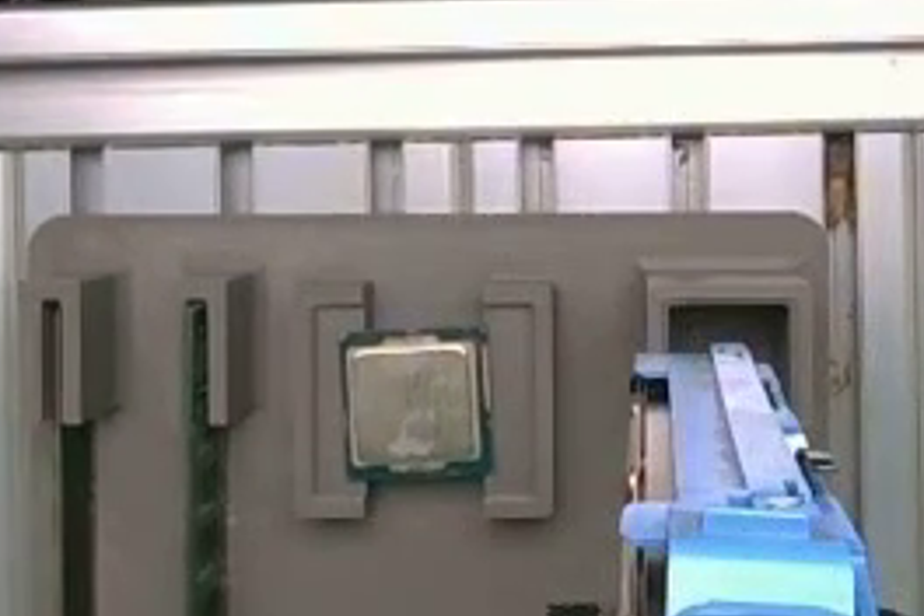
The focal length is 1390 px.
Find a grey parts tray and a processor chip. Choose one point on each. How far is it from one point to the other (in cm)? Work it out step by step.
Grey parts tray: at (250, 603), depth ~ 35.6 cm
Processor chip: at (414, 383), depth ~ 34.5 cm
Difference across the image ~ 7.4 cm
Depth difference = 35.6 - 34.5 = 1.1 cm
Distance = sqrt(difference across the image**2 + depth difference**2) = sqrt(7.4**2 + 1.1**2) = 7.5 cm
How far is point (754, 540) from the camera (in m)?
0.138
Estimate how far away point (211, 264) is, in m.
0.356
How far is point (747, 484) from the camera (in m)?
0.158
